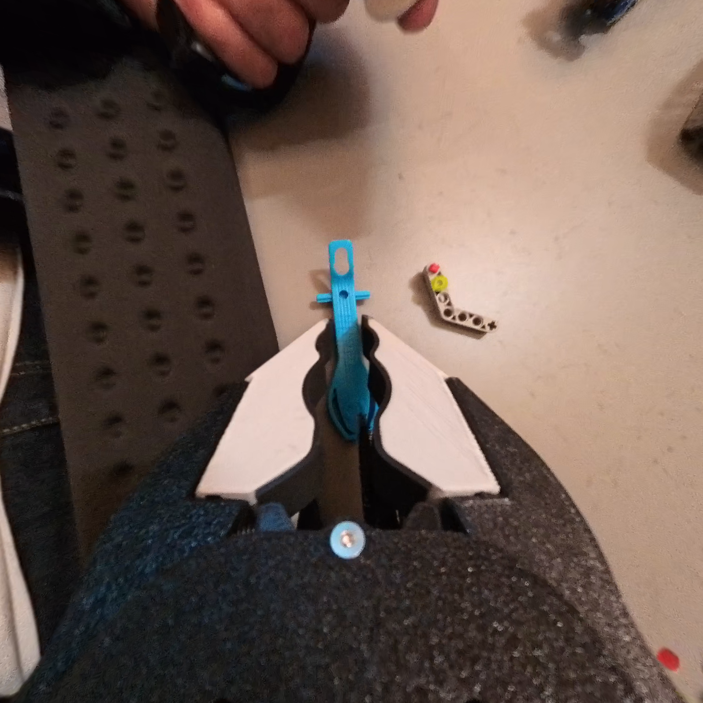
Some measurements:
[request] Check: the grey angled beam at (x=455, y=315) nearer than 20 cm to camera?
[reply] yes
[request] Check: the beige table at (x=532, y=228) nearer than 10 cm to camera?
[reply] no
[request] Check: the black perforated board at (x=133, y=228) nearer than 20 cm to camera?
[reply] yes
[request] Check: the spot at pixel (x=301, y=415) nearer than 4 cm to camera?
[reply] no
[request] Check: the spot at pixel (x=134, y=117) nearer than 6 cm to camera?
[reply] no
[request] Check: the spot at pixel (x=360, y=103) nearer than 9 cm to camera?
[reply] no
